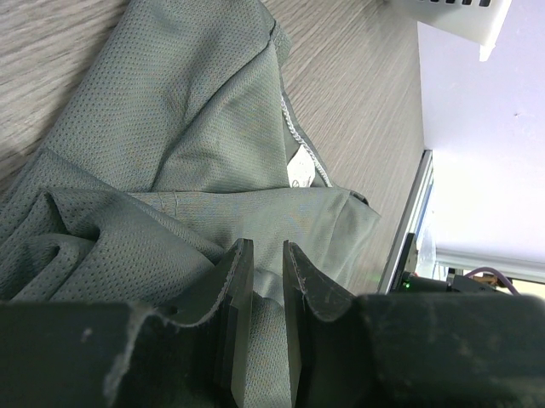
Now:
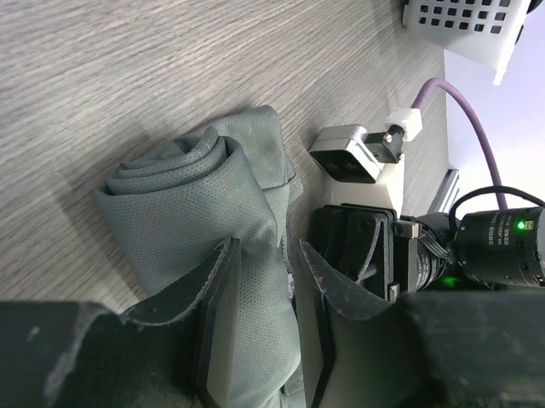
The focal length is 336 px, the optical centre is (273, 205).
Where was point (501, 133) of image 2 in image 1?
[473, 111]
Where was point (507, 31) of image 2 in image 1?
[497, 4]
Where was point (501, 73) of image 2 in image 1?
[490, 49]
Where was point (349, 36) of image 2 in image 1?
[339, 12]
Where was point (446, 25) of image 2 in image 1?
[432, 0]
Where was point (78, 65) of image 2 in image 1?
[43, 40]
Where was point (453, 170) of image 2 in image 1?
[427, 150]
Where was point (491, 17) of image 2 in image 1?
out of view
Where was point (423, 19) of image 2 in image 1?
out of view
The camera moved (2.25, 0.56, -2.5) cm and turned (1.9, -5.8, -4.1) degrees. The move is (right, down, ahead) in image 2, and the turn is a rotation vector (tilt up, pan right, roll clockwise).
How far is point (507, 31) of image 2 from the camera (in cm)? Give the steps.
In image 1: (497, 4)
Lens distortion: small
With the camera's turn undone = (497, 4) rotated by (-1.9, 5.8, 4.1) degrees = (560, 22)
Parallax in x = 560 - 507 = 53 px
Pixels from centre = 560 - 273 = 287 px
Depth = (focal length * move right - pixels from centre * move ahead) / parallax = (336 * 2.25 - 287 * (-2.5)) / 53 = (756 - (-717.5)) / 53 = 1473.5 / 53 = 27.8 cm
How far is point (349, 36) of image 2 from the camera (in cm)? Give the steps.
In image 1: (339, 12)
Lens distortion: small
With the camera's turn undone = (339, 12) rotated by (-1.9, 5.8, 4.1) degrees = (387, 28)
Parallax in x = 387 - 349 = 38 px
Pixels from centre = 387 - 273 = 114 px
Depth = (focal length * move right - pixels from centre * move ahead) / parallax = (336 * 2.25 - 114 * (-2.5)) / 38 = (756 - (-285)) / 38 = 1041 / 38 = 27.4 cm
